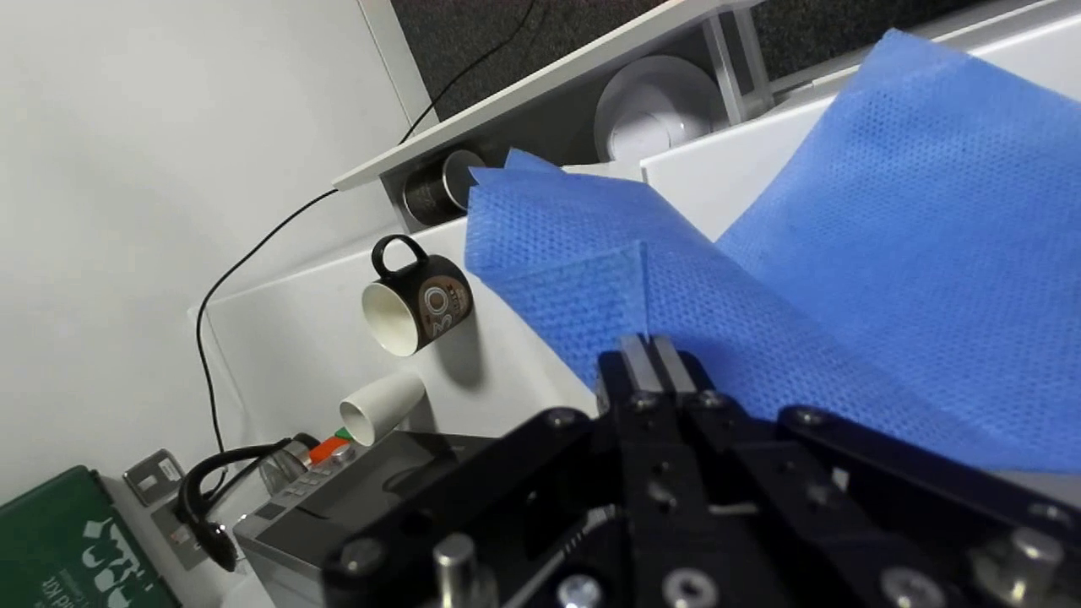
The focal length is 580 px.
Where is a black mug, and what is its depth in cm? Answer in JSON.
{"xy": [418, 301], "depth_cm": 60.3}
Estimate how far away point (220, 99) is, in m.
1.318
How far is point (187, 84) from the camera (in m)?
1.268
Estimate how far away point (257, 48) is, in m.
1.396
